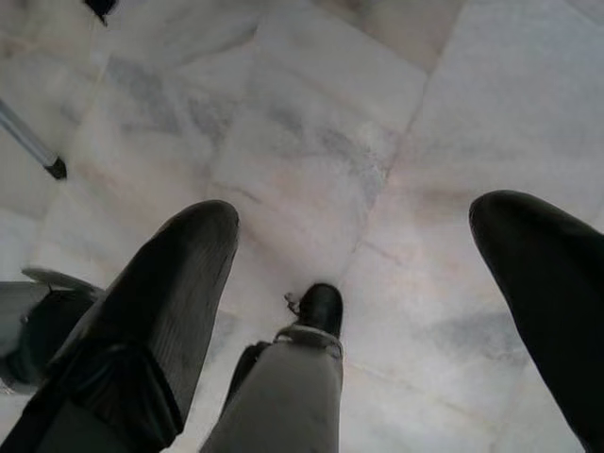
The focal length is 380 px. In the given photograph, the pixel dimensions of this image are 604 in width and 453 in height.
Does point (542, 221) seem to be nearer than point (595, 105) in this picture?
Yes

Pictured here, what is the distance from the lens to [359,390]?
24.52 inches

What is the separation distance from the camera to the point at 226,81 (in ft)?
2.12

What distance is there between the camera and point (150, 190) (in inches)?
25.64

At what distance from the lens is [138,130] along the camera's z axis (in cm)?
65.7

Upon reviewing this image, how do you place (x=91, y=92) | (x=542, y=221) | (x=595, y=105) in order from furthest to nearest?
(x=91, y=92), (x=595, y=105), (x=542, y=221)

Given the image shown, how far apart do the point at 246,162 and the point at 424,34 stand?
1.185 ft

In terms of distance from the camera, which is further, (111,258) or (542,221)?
(111,258)

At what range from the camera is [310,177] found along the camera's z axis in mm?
630

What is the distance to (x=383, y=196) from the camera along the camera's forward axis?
2.029ft

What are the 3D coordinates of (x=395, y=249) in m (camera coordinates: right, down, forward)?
(0.153, 0.041, 0.615)

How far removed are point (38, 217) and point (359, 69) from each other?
61.5 cm

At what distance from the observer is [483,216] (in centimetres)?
9.9

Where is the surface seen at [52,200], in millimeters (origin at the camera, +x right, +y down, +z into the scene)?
(-441, -43, 668)

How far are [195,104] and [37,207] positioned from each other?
0.34m

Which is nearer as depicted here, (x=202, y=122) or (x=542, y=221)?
(x=542, y=221)

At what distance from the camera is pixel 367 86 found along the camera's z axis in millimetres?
626

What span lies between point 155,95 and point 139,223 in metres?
0.22

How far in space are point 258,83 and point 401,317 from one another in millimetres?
456

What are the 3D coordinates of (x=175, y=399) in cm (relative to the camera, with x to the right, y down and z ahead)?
(-2.2, 3.0, 6.6)

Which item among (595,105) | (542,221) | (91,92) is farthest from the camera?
(91,92)

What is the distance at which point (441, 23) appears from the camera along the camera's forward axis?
61.7cm

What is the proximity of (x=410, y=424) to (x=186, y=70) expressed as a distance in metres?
0.70
